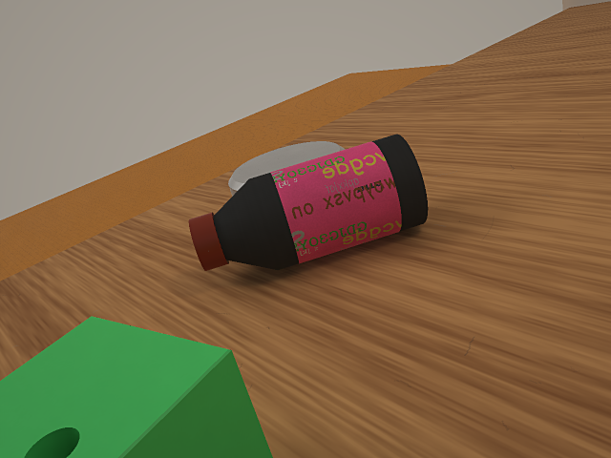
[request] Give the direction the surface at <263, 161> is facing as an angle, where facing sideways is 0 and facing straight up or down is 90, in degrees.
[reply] 90
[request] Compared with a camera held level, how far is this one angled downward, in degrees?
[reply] 24
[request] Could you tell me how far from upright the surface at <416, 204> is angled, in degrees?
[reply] 10
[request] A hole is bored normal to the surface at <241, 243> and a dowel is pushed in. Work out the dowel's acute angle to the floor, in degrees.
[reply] 2
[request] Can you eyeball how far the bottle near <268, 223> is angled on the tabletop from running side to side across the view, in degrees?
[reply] 11
